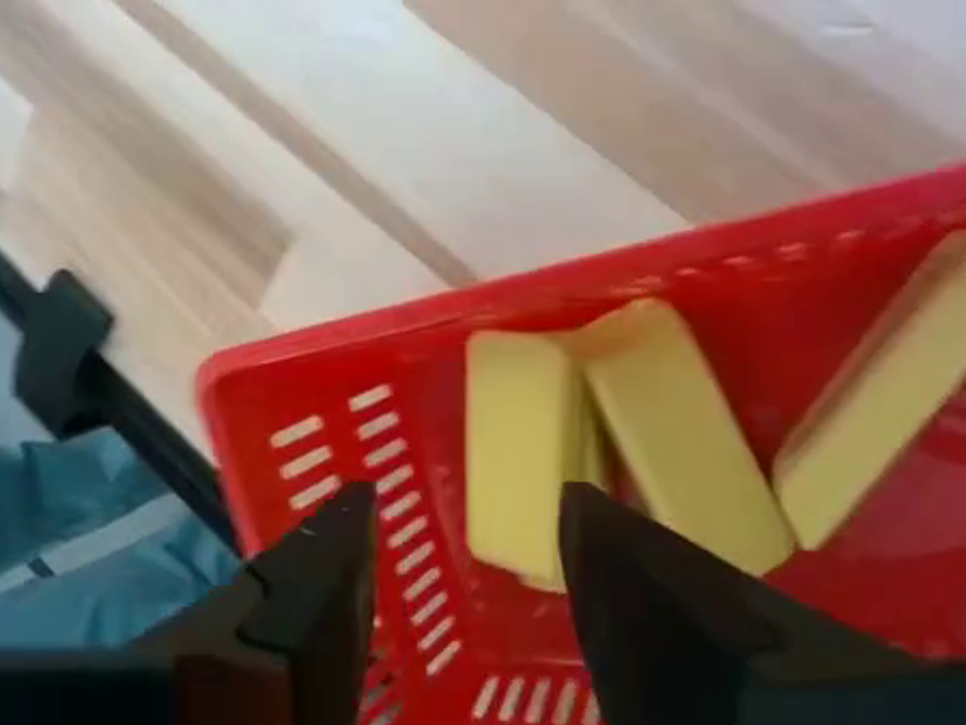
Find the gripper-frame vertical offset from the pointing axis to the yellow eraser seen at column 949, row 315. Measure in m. 0.029 metres up
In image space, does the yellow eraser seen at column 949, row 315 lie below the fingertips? no
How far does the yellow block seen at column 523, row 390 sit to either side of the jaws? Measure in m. 0.013 metres to the right
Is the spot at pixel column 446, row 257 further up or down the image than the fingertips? up
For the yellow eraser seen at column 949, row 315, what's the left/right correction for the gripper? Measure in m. 0.076 metres to the right
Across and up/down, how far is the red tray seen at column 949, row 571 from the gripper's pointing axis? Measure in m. 0.096 metres to the right; 0.024 metres down
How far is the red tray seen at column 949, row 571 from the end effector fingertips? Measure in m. ~0.101 metres
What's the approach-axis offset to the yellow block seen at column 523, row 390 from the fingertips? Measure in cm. ~3.3 centimetres
